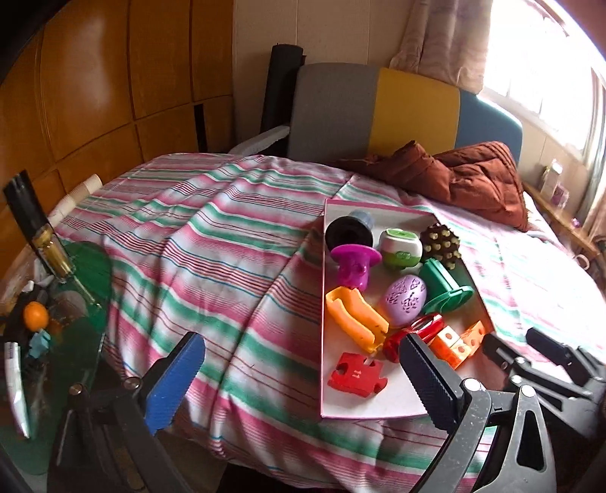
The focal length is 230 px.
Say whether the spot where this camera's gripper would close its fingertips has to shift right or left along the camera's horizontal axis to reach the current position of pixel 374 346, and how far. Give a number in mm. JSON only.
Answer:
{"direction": "right", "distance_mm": 66}

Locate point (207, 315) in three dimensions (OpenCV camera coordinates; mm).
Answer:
(-99, 53, 228)

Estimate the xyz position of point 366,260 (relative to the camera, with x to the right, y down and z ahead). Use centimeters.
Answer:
(6.8, -0.5, 23.4)

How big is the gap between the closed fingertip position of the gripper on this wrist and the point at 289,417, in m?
0.09

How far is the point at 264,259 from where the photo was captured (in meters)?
0.30

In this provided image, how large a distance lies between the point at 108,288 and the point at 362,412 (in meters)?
0.35

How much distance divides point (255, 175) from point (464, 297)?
1.481ft

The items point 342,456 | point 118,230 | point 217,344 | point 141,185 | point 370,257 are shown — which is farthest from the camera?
point 141,185

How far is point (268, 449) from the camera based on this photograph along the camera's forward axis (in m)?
0.14

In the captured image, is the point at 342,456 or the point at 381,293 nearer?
the point at 342,456

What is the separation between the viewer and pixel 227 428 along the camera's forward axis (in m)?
0.15

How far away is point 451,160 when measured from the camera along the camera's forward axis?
0.57 meters

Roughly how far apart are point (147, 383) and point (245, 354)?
139mm

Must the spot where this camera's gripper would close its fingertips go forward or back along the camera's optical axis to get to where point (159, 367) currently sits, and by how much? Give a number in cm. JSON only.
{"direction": "back", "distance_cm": 6.0}

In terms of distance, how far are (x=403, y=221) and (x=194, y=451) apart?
414mm

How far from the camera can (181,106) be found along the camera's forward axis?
826 mm

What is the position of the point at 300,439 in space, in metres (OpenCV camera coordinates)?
(-0.001, 0.138, 0.147)

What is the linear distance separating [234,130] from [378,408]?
1.57m

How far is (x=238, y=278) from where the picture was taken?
0.27 meters

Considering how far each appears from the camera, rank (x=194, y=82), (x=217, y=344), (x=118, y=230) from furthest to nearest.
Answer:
1. (x=194, y=82)
2. (x=118, y=230)
3. (x=217, y=344)

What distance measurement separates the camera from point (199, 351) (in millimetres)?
99

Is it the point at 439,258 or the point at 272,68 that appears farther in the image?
the point at 272,68

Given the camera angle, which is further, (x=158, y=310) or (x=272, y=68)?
(x=272, y=68)

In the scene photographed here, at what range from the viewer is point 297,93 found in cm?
87.6

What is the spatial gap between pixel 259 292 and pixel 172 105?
3.549 ft

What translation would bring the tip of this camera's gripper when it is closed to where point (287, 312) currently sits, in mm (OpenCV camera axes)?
(-13, 14, 105)

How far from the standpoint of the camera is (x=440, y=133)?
2.438 ft
